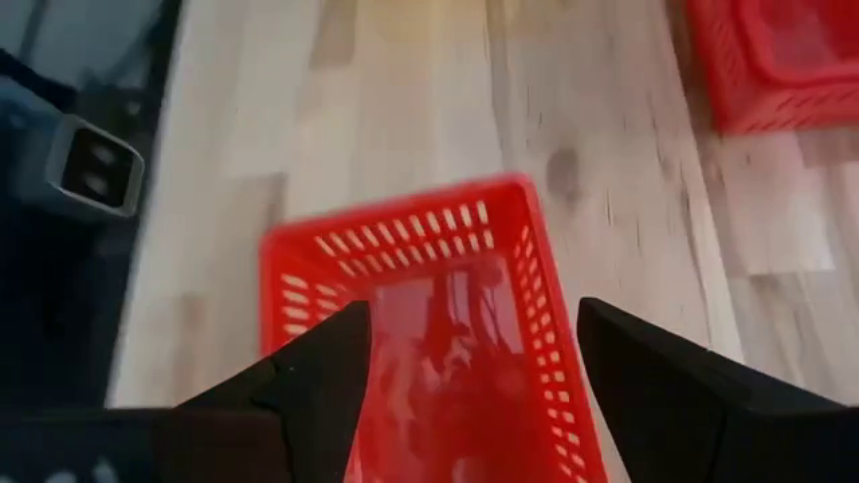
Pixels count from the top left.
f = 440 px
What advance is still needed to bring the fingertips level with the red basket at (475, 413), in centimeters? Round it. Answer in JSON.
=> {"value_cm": 6}
